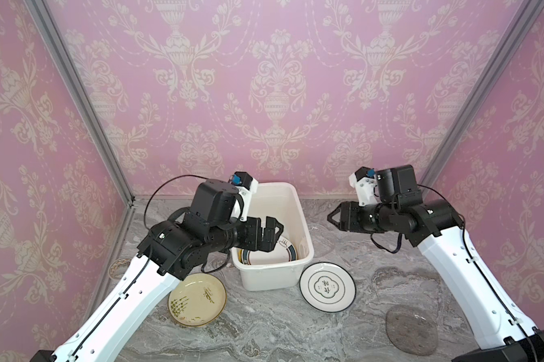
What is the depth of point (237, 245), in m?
0.571
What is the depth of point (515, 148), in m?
0.812
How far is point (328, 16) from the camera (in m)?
0.777
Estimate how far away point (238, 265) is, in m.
0.827
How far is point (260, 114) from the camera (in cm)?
98.7
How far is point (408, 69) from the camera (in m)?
0.876
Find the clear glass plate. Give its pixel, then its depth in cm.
(412, 329), 89.0 cm
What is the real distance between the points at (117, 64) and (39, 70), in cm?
19.6
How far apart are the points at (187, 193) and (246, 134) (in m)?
0.378
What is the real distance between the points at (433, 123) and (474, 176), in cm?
22.0
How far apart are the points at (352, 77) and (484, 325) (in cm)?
75.0
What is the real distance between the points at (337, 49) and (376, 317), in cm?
78.5
